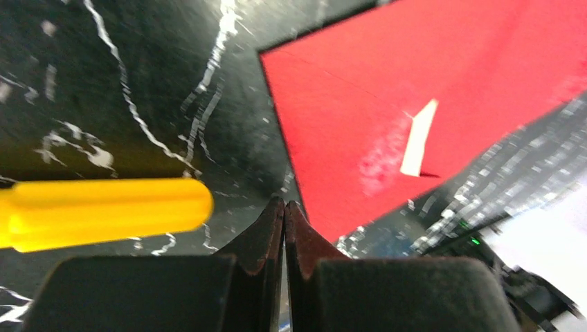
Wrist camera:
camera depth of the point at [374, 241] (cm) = 28.3
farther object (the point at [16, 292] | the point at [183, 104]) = point at [16, 292]
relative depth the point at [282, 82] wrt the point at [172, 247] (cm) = -4.7
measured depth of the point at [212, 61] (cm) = 8.2
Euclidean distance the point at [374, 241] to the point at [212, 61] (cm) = 24.6
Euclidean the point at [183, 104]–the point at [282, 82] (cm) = 3.1
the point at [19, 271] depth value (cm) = 11.1
